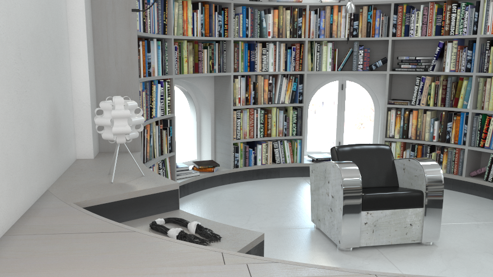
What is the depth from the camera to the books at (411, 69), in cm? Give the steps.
Edges: (393, 69), (428, 68)
Physical span parallel to the image plane ≈ 39.9 cm
Span in pixels = √((428 − 393)² + (69 − 68)²) = 35 px
Focal length ≈ 500 px
Depth = focal length × physical span / span in pixels = 500 × 39.9 / 35 = 570.0 cm
